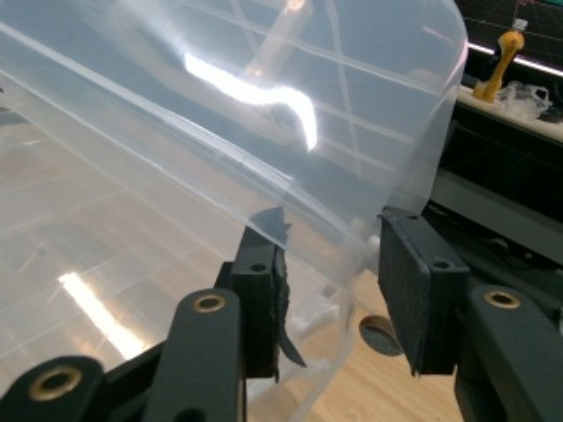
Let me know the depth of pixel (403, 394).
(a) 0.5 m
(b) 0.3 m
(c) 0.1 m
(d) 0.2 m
(b) 0.3 m
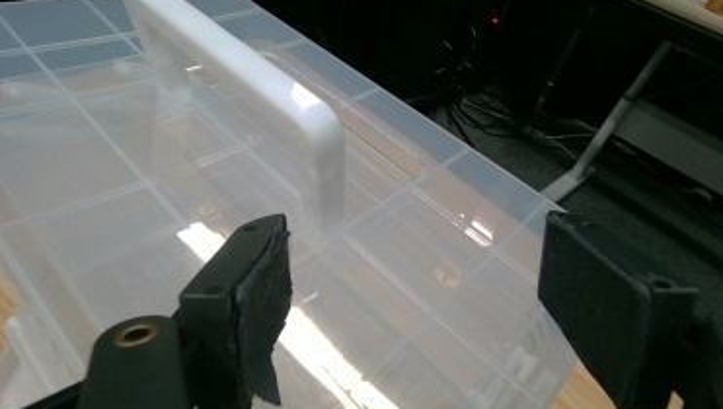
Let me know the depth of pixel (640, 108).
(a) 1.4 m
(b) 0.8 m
(a) 1.4 m
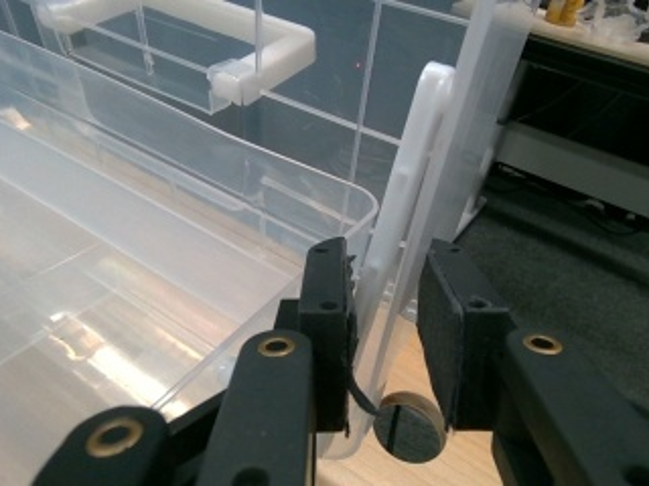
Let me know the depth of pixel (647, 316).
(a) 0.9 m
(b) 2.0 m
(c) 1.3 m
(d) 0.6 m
(c) 1.3 m
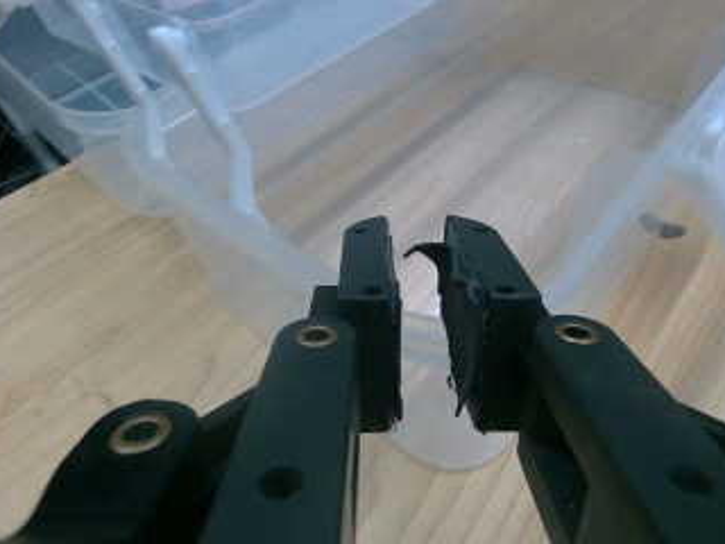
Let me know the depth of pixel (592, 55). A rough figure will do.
0.4 m
